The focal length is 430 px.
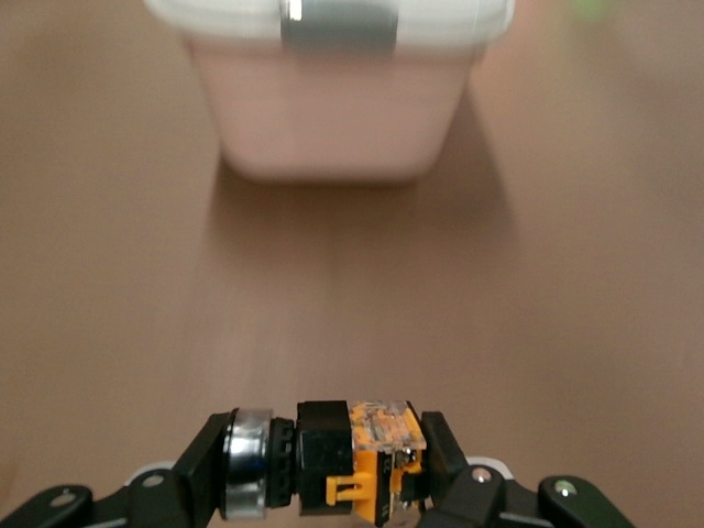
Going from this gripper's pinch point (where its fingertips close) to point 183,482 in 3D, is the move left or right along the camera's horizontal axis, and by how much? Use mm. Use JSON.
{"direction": "left", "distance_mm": 37}

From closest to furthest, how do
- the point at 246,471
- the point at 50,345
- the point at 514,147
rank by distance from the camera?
the point at 246,471 → the point at 50,345 → the point at 514,147

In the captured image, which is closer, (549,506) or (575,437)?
(549,506)

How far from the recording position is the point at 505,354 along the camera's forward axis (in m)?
0.285

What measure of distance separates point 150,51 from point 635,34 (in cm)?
61.8

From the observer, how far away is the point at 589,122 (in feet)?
1.462

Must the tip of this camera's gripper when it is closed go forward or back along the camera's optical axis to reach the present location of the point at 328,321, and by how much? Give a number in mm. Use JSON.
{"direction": "forward", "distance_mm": 128}

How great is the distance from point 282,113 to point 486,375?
0.228 m

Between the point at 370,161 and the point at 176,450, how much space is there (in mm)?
253

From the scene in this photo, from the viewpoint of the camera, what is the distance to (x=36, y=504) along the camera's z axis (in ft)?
0.330

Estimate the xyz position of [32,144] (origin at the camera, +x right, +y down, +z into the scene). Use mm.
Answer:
(-290, -111, 379)

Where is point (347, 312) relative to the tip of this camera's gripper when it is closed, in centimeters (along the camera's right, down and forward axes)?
(0.5, -3.2, 13.3)

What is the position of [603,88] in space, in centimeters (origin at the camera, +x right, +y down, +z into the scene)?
(28.5, -20.7, 48.6)

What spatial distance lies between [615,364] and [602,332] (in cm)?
2.4

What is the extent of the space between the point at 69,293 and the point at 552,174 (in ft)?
1.340

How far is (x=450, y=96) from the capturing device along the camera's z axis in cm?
31.1

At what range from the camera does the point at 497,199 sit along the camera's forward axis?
371 mm

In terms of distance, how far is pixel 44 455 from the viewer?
0.767ft

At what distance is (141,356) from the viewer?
0.270 meters

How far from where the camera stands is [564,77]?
49.4 cm

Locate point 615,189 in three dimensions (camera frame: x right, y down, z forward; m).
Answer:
(0.238, -0.072, 0.387)

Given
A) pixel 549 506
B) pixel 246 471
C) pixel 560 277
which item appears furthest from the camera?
pixel 560 277

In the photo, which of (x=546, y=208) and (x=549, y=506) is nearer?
(x=549, y=506)

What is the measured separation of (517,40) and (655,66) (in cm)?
16.9

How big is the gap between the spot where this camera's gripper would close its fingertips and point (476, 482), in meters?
0.071

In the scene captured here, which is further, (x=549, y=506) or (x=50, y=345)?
(x=50, y=345)

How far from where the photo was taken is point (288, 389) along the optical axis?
26.3 cm
